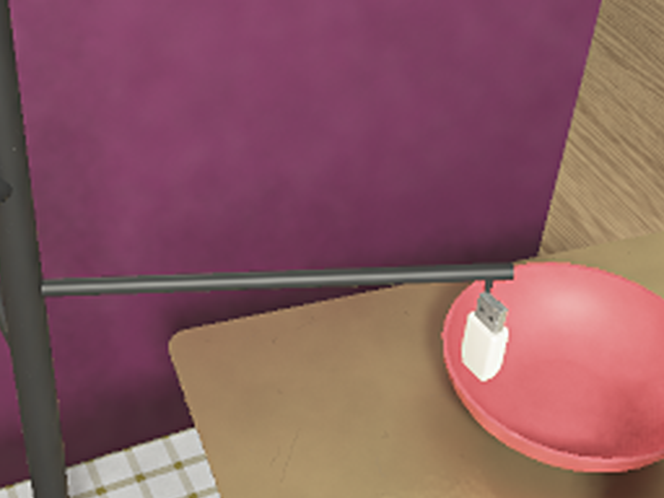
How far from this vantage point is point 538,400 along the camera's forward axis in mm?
818

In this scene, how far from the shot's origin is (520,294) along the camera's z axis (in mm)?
858

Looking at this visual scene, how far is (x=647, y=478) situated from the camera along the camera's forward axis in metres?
0.782

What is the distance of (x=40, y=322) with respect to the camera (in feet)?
1.446

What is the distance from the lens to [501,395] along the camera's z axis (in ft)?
2.683

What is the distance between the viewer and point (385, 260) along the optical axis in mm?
1216

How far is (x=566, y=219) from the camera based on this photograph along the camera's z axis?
221.1 centimetres
